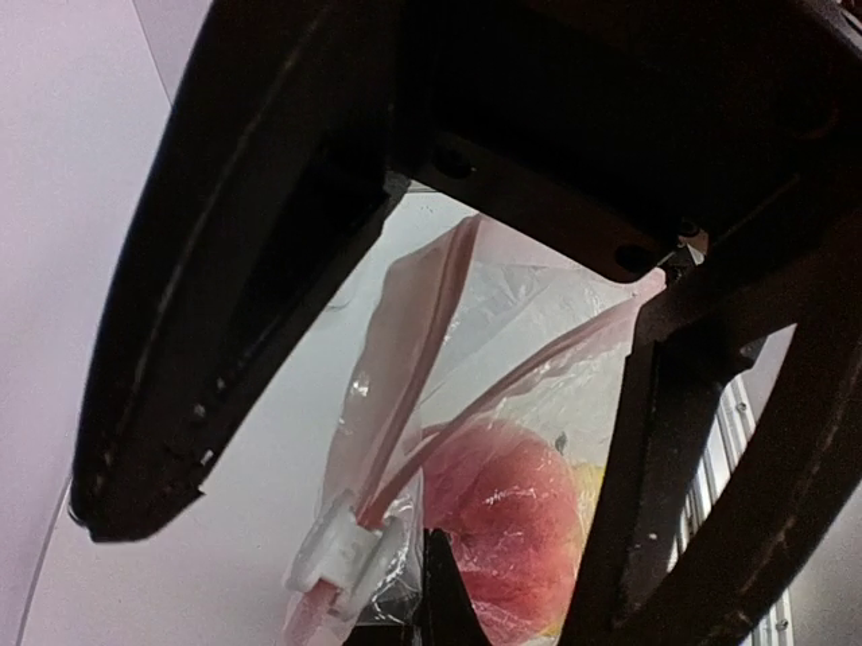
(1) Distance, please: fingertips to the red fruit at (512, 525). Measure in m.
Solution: The red fruit at (512, 525) sits 0.033 m from the gripper's fingertips.
